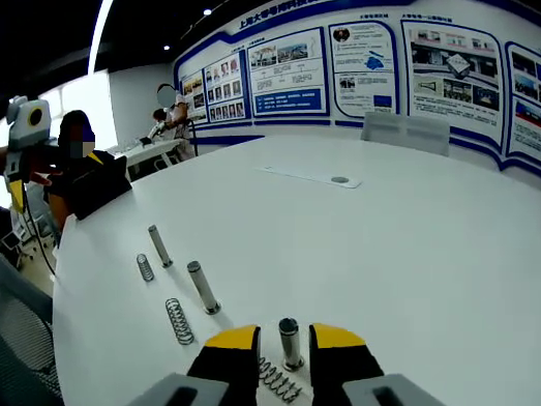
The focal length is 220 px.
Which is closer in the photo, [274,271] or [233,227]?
[274,271]

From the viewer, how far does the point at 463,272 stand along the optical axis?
6.78 inches

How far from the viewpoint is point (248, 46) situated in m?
2.453

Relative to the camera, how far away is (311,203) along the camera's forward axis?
0.376m

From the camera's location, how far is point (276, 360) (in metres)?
0.135

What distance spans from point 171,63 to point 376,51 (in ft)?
14.607

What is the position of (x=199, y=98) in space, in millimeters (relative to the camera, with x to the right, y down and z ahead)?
(-1359, -1980, 3648)

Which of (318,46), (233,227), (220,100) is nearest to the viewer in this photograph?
(233,227)

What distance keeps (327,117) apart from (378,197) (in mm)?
2077

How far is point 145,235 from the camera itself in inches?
13.32

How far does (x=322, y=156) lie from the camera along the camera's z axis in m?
0.677

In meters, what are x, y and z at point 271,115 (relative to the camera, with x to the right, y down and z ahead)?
(0.001, -1.145, 2.698)

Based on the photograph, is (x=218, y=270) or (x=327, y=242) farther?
(x=327, y=242)

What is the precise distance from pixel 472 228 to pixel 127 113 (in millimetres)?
5146

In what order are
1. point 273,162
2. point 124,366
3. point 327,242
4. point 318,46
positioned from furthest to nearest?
point 318,46 > point 273,162 > point 327,242 > point 124,366

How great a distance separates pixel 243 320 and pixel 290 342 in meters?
0.080

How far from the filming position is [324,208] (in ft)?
1.157

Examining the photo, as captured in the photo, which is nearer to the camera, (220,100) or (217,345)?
(217,345)

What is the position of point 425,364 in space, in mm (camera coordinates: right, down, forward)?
(119, 122, 101)

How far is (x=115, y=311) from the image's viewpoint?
184 mm

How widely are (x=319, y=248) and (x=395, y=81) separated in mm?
2037

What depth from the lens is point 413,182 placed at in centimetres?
43.2

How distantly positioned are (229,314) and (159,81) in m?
5.314
